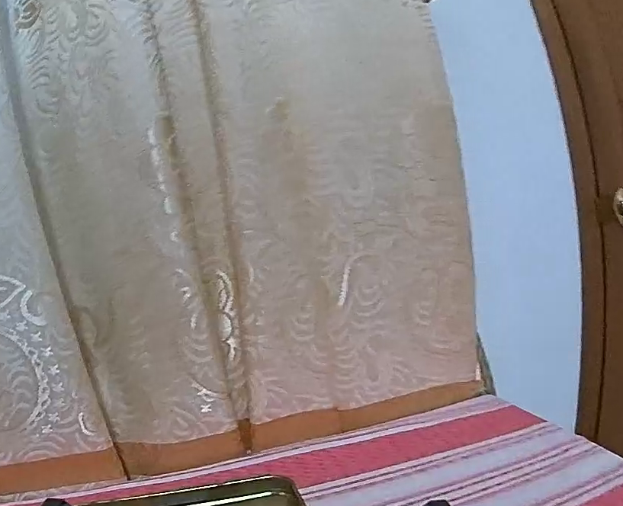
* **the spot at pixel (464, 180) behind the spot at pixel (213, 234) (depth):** 2.4 inches.
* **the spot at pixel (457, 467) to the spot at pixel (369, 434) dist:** 3.9 inches.
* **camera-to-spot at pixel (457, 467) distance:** 13.0 inches.
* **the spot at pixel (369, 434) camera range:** 16.0 inches.
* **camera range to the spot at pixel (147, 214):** 13.4 inches.
